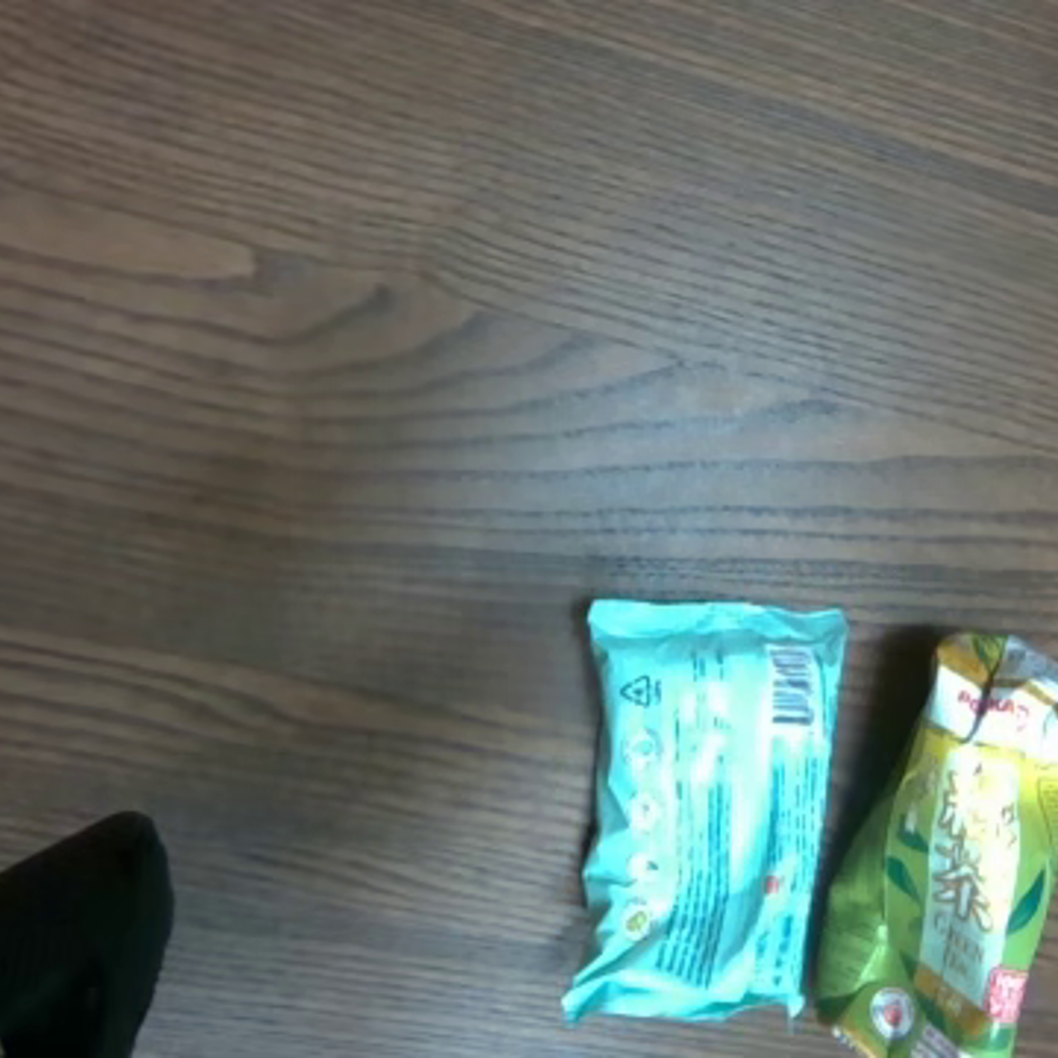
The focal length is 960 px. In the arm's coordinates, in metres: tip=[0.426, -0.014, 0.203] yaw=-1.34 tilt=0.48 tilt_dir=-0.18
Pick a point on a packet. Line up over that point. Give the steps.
Packet: at (718, 671)
Spot straight below the gripper: (515, 630)
Gap right in the image ≈ 0.059 m
Gap up in the image ≈ -0.011 m
Image right, in the arm's axes = (cos(yaw), sin(yaw)) = (cos(-1.34), sin(-1.34)) = (0.229, -0.973)
Image up, in the arm's axes = (-sin(yaw), cos(yaw)) = (0.973, 0.229)
Move = gap right × image right + gap up × image up = 0.059 × (0.229, -0.973) + (-0.011) × (0.973, 0.229) = (0.003, -0.060) m
Goal = tip + move = (0.426, -0.014) + (0.003, -0.060) = (0.429, -0.074) m
Length of the move = √(0.003² + (-0.060)²) = 0.060 m
Already lined up (within 0.02 m)? 0.060 ≥ 0.02, so no
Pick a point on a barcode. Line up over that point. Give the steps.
Barcode: at (789, 659)
Spot straight below the gripper: (515, 630)
Gap right in the image ≈ 0.082 m
Gap up in the image ≈ -0.008 m
Image right, in the arm's axes = (cos(yaw), sin(yaw)) = (cos(-1.34), sin(-1.34)) = (0.229, -0.973)
Image up, in the arm's axes = (-sin(yaw), cos(yaw)) = (0.973, 0.229)
Move = gap right × image right + gap up × image up = 0.082 × (0.229, -0.973) + (-0.008) × (0.973, 0.229) = (0.011, -0.082) m
Goal = tip + move = (0.426, -0.014) + (0.011, -0.082) = (0.437, -0.096) m
Length of the move = √(0.011² + (-0.082)²) = 0.083 m
Already lined up (within 0.02 m)? 0.083 ≥ 0.02, so no
